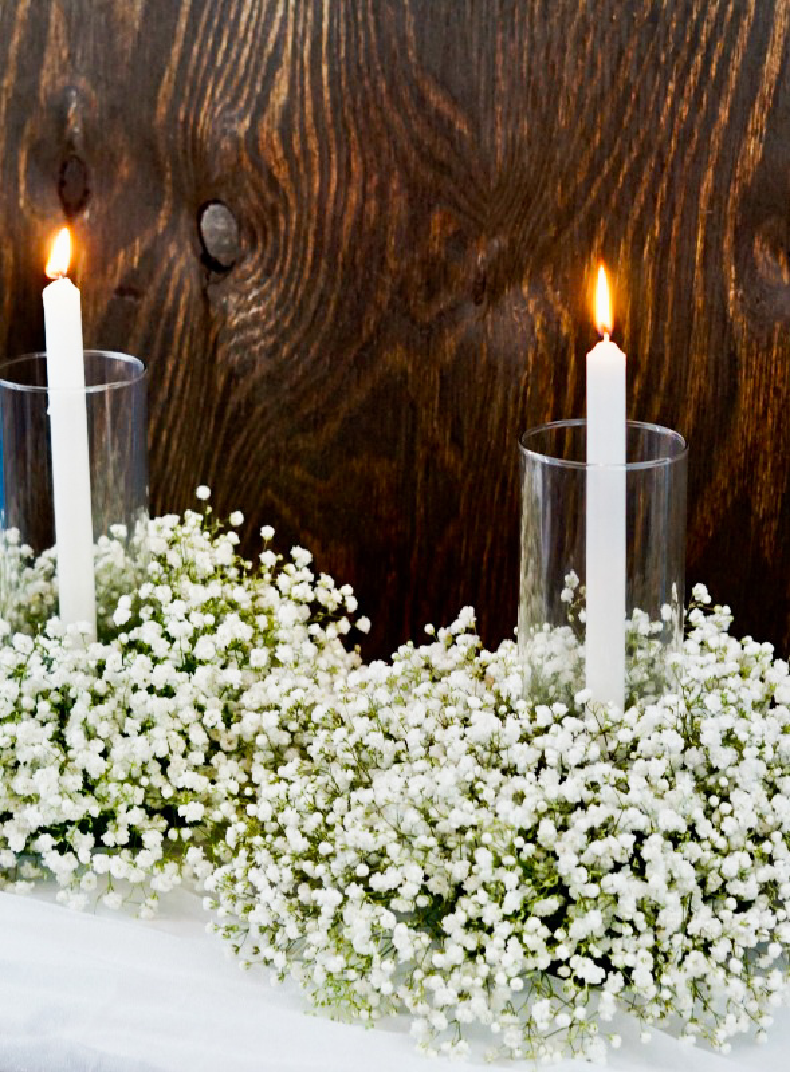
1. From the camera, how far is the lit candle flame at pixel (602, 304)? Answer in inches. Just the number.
50.2
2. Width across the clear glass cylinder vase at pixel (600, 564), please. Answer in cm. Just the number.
9.2
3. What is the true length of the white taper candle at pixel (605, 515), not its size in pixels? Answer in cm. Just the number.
24.2
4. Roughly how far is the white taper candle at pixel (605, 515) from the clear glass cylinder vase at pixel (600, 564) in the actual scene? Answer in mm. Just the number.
29
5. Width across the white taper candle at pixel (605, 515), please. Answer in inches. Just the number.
0.7
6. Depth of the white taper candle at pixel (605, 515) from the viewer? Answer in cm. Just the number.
124.8
